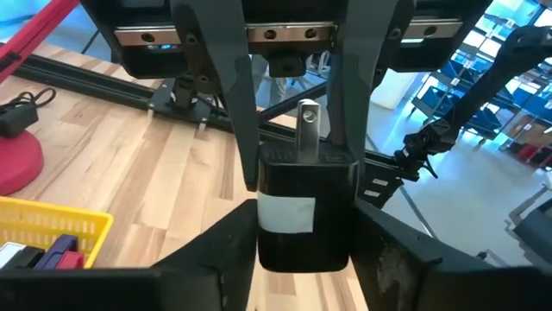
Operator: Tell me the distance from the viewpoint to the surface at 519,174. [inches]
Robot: It's about 168 inches away.
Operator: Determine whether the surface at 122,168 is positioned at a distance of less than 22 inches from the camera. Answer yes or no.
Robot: Yes
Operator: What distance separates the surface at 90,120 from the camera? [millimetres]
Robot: It's about 499 millimetres away.
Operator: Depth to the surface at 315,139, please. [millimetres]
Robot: The surface at 315,139 sits about 88 millimetres away.
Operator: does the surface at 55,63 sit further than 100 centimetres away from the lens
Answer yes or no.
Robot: No
